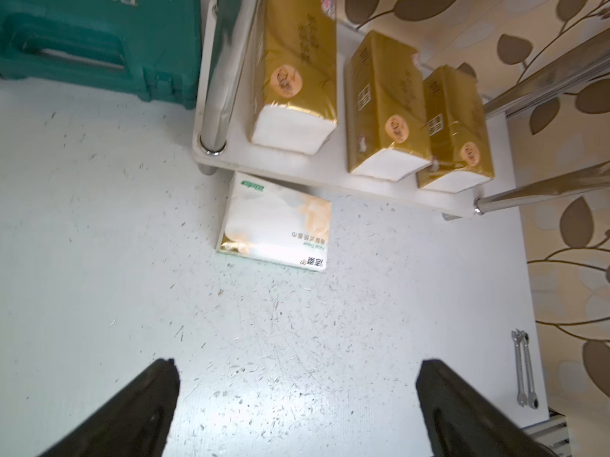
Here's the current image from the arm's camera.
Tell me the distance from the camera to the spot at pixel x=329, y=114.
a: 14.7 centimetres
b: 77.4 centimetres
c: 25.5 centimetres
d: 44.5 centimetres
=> c
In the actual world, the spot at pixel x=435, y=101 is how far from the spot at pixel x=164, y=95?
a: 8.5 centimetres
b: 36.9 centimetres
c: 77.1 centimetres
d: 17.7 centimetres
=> b
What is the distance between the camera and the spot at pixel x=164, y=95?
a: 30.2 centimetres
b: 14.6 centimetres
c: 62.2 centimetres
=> a
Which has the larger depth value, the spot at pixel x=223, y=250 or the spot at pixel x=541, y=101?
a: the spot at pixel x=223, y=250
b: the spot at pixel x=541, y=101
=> b
